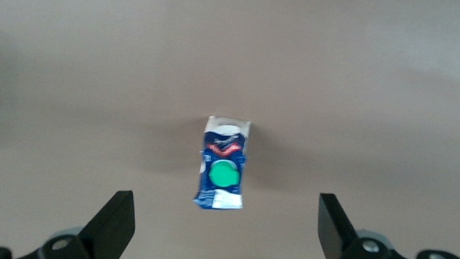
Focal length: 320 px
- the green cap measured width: 4 cm
